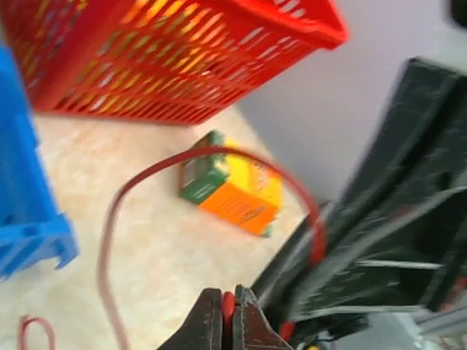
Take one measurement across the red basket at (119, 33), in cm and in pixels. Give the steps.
Physical size ≈ 37.1 cm
Opposite edges: (6, 33), (347, 33)
Size in the image = 347 - 6 = 341 px
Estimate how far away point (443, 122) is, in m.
0.20
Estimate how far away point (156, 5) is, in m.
0.39
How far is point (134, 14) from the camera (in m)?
0.40
